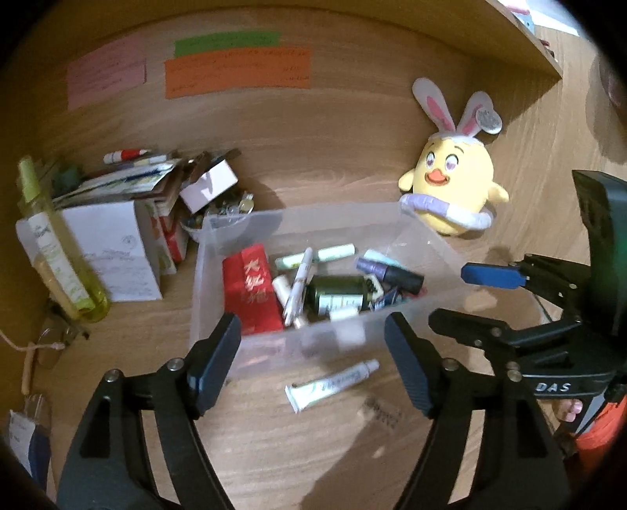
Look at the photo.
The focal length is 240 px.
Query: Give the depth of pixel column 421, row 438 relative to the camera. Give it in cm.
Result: 14.8 cm
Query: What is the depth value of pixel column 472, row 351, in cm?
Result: 21.4 cm
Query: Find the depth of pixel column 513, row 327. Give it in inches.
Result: 9.2 in
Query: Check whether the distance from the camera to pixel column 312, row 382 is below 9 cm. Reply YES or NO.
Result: NO
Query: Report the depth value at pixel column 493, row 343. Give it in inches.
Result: 3.8 in
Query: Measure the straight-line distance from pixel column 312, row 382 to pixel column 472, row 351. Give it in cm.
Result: 18.4 cm
